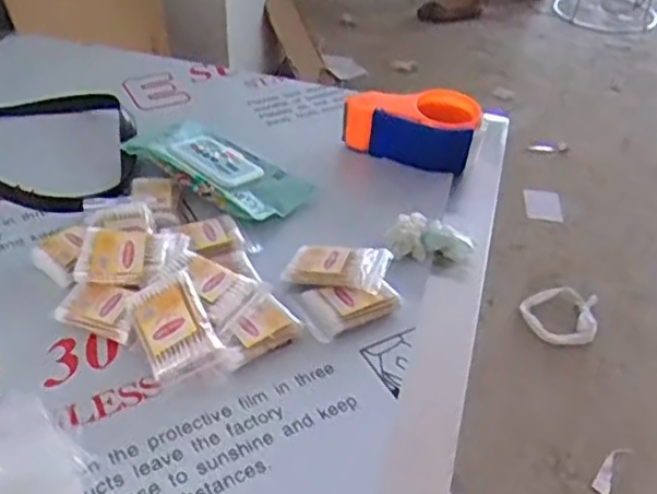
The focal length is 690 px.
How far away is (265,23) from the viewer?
184.3cm

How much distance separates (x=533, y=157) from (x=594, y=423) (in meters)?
0.818

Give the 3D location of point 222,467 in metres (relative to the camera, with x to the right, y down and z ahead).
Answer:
(-0.077, 0.159, 0.500)

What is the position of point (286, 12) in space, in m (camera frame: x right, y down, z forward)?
(-0.116, -0.646, 1.909)

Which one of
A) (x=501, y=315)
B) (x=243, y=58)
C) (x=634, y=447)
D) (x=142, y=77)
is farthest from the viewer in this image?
(x=243, y=58)

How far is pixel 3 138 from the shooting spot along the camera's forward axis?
2.628ft

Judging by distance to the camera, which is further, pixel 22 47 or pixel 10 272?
pixel 22 47

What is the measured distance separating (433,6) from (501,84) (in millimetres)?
412

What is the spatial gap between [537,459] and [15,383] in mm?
785

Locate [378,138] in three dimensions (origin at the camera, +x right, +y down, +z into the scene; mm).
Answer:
(58, -126, 805)

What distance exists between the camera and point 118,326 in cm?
57.4

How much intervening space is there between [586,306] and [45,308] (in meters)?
0.995

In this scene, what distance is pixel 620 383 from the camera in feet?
3.881

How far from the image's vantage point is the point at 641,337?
1.247 metres

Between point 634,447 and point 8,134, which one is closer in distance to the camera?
point 8,134

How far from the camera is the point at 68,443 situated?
0.503m

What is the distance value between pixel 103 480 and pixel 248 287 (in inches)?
7.62

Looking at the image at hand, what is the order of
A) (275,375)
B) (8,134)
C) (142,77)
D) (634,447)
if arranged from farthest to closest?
(634,447)
(142,77)
(8,134)
(275,375)

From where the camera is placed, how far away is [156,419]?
52.8cm

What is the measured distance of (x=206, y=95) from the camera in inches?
35.99

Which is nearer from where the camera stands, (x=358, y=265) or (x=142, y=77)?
(x=358, y=265)

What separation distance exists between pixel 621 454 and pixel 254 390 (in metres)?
0.740

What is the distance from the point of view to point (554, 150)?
5.880 ft
